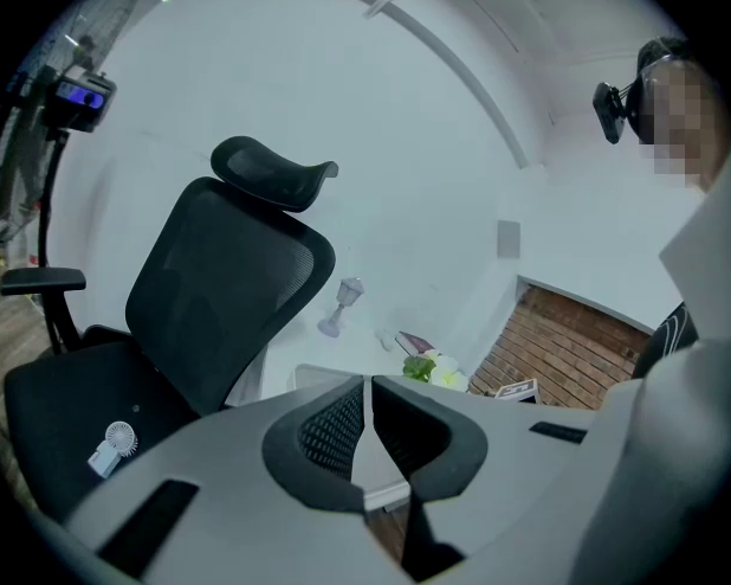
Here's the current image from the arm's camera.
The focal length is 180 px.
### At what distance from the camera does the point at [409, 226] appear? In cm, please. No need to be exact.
Roughly 68 cm

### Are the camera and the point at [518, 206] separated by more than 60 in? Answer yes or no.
No

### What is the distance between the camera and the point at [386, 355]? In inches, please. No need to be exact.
Roughly 24 in

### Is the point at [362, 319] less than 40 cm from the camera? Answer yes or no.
No

